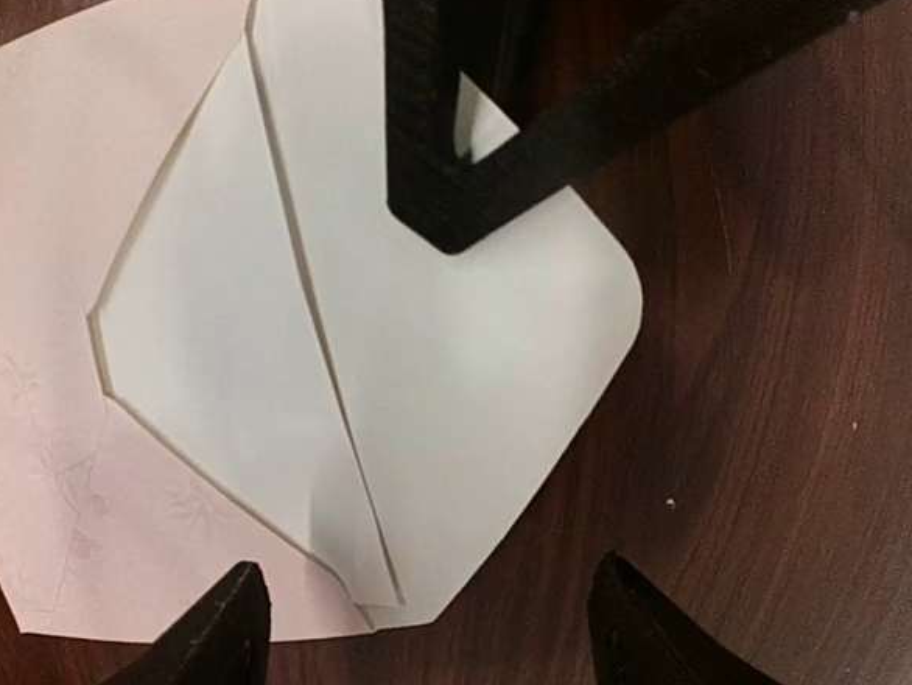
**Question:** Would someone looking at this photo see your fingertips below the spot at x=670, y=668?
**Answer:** no

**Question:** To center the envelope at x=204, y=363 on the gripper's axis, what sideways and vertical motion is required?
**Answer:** left: 48 millimeters, up: 34 millimeters

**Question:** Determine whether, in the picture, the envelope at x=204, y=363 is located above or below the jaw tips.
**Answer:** above

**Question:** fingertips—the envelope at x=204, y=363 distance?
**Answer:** about 65 millimeters

